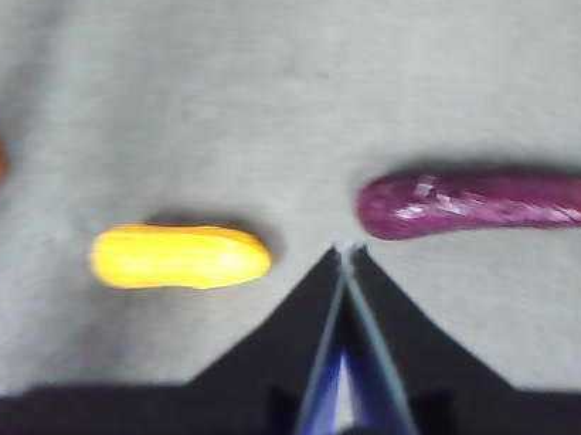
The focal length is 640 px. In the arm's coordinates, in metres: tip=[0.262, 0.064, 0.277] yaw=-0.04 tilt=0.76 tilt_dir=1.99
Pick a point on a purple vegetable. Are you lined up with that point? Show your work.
Purple vegetable: at (401, 204)
Spot straight below the gripper: (526, 308)
Gap right in the image ~ -0.062 m
Gap up in the image ~ 0.058 m
Image right, in the arm's axes = (cos(yaw), sin(yaw)) = (cos(-0.04), sin(-0.04)) = (0.999, -0.040)
Image up, in the arm's axes = (-sin(yaw), cos(yaw)) = (0.040, 0.999)
Move = gap right * image right + gap up * image up = -0.062 * (0.999, -0.040) + 0.058 * (0.040, 0.999) = (-0.060, 0.060) m
New position = tip + move = (0.262, 0.064) + (-0.060, 0.060) = (0.202, 0.124) m
Length of the move = sqrt((-0.060)**2 + 0.060**2) = 0.085 m
Lined up (within 0.02 m)? 0.085 >= 0.02, so no
